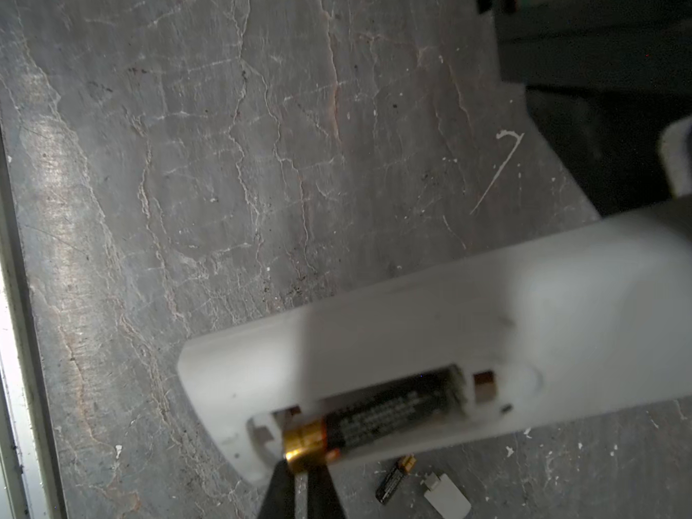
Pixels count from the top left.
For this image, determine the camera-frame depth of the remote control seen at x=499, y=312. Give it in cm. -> Approximately 7.4 centimeters.
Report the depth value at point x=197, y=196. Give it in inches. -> Looks like 7.8 inches.
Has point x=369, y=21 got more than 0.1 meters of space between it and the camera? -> yes
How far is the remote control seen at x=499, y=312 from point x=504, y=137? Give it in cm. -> ~24.2 centimeters
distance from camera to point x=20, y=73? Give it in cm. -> About 15.8 centimeters.
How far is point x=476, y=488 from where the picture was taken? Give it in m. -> Roughly 0.320 meters.
